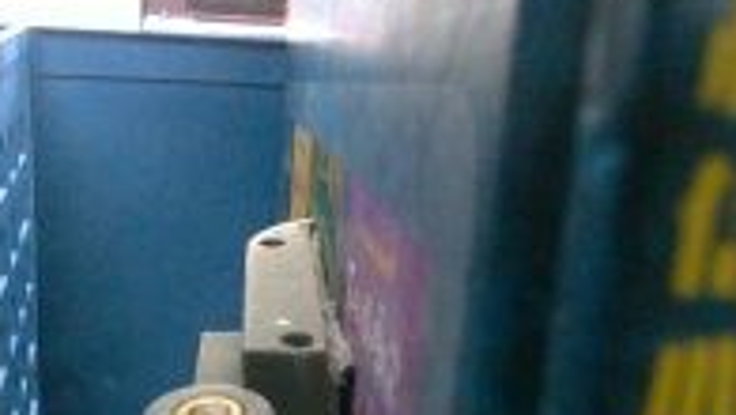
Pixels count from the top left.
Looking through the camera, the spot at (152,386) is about 26.1 cm away.
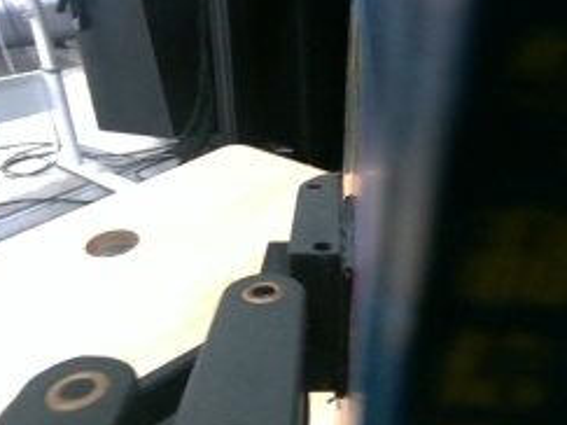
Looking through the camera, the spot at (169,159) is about 214.2 cm away.
